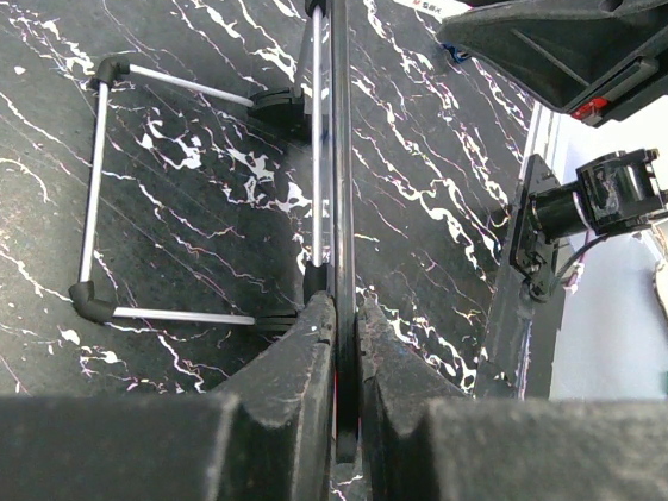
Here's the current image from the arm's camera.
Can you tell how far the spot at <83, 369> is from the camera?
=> 0.262 m.
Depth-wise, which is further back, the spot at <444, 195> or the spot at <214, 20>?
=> The spot at <444, 195>.
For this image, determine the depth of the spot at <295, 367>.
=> 0.089 m.
